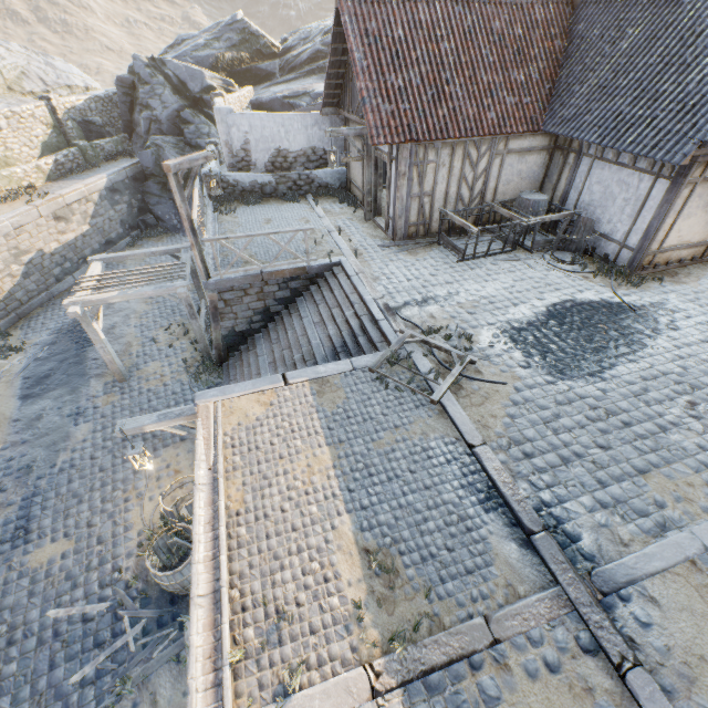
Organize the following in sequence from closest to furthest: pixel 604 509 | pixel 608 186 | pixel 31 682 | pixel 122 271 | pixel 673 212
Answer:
pixel 604 509
pixel 31 682
pixel 673 212
pixel 608 186
pixel 122 271

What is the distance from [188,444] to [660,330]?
1206 centimetres

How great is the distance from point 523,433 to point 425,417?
5.38 ft

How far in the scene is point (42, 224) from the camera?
15.1 m

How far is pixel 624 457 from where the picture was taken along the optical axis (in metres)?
5.60

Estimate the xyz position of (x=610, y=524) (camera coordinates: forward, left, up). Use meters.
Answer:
(4.82, -3.49, -2.33)

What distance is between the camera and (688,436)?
5875mm

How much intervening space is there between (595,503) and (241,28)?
33.0m

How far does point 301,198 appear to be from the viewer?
15.3m

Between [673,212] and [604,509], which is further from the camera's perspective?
[673,212]

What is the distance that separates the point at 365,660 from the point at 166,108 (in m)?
25.5

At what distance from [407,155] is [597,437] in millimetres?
8513

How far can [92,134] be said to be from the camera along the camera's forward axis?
2077 centimetres

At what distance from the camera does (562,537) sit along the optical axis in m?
4.71

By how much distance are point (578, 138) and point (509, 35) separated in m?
4.15

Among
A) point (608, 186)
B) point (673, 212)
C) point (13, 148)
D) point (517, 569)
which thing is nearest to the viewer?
point (517, 569)

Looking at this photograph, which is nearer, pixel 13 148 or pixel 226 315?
pixel 226 315

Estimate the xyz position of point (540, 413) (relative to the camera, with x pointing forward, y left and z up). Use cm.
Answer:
(629, -331, -105)

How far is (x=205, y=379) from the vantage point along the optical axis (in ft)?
37.3

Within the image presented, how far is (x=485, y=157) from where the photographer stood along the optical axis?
10.7 metres

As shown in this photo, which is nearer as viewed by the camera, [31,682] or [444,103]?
[31,682]

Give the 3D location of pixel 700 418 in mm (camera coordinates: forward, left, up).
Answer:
(6145, -6020, -1123)

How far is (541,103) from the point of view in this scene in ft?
35.1
